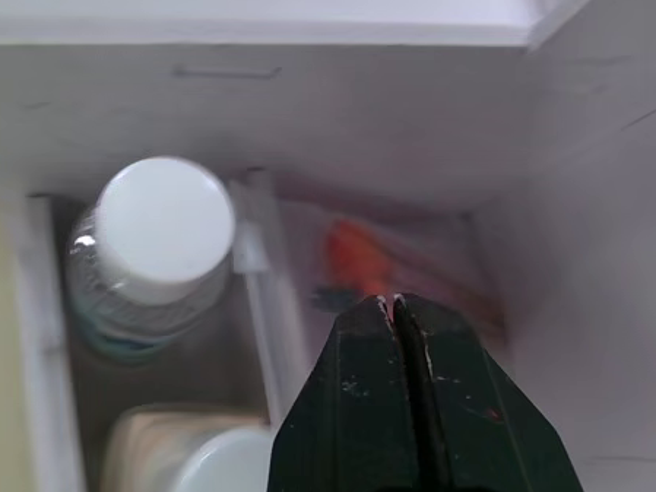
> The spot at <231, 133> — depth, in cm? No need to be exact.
14 centimeters
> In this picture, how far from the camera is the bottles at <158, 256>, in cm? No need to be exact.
11 centimeters
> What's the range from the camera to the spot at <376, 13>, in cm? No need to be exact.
12 centimeters
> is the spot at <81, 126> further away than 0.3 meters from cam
nope
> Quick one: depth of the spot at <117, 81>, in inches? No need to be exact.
4 inches
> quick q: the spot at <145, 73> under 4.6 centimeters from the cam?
nope
